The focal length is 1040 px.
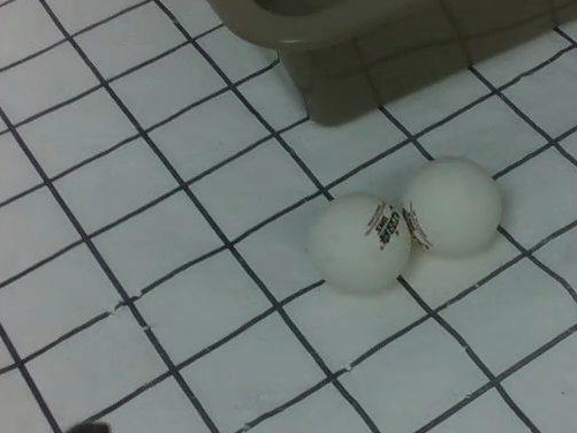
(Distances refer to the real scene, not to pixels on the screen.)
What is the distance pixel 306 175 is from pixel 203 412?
119 millimetres

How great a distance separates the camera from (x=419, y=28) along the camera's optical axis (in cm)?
42.4

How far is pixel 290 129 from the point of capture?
18.73 inches

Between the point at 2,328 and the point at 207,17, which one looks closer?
the point at 2,328

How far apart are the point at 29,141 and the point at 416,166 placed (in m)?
0.179

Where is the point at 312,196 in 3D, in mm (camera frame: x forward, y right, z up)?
(451, 11, 9)

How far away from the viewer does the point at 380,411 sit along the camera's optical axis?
38.5cm

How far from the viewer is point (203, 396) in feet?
1.309

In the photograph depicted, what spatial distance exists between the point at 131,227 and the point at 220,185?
4.2cm

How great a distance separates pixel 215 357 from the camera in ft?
1.341

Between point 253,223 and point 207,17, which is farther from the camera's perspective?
point 207,17

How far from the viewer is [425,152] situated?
45.9 centimetres

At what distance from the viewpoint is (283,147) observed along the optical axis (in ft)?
1.540

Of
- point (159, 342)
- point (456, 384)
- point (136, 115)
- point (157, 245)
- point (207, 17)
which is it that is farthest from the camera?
point (207, 17)

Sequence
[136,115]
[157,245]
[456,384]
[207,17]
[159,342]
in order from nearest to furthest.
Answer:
1. [456,384]
2. [159,342]
3. [157,245]
4. [136,115]
5. [207,17]

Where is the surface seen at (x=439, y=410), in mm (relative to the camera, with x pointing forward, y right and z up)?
(383, 56, -72)

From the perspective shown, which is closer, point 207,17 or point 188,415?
point 188,415

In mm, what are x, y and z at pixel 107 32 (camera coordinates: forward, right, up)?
(529, -90, 92)

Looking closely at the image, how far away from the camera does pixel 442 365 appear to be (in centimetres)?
39.4

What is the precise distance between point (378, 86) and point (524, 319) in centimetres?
12.4

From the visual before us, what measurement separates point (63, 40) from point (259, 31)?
0.178 metres

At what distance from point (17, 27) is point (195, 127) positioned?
0.396 ft

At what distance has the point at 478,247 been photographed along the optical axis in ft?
1.362
